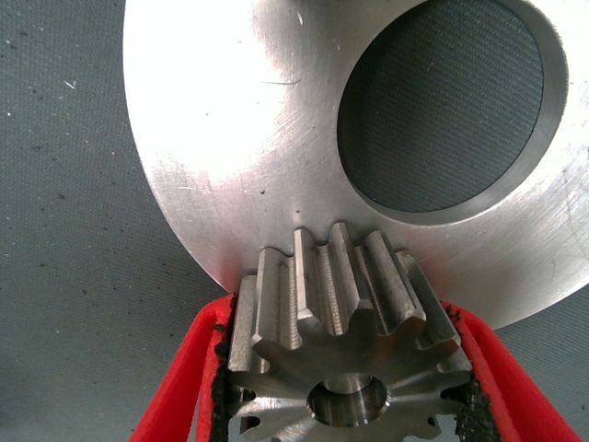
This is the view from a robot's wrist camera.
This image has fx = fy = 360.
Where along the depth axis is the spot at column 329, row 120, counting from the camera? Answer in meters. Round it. about 0.08 meters
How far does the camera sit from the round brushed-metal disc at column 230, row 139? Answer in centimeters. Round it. about 8 centimeters
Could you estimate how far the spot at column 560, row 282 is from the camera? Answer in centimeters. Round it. about 10 centimeters
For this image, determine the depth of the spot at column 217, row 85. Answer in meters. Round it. about 0.07 meters
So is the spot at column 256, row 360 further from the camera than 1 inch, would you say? yep
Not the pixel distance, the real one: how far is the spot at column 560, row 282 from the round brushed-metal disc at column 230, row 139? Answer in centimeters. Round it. about 10 centimeters
